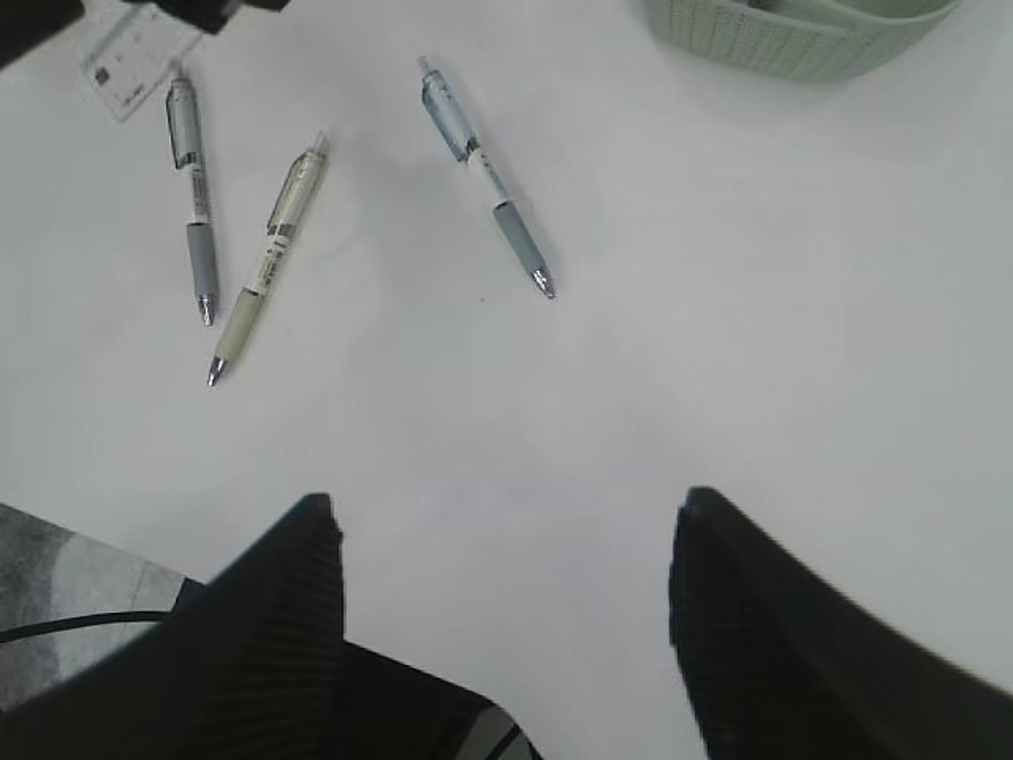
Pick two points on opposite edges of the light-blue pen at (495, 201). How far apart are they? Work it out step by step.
True span ≈ 15.0 cm
Endpoints: (419, 66), (551, 299)
Span in pixels = √((551 − 419)² + (299 − 66)²) = 268 px
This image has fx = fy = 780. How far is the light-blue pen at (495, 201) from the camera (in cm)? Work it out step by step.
Depth = focal length × true span / span in pixels = 780 × 15.0 / 268 = 43.7 cm
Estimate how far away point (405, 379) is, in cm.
41.5
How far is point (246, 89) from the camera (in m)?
0.440
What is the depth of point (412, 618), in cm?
40.4
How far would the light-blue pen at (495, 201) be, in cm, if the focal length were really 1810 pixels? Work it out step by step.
Depth = focal length × true span / span in pixels = 1810 × 15.0 / 268 = 101.3 cm
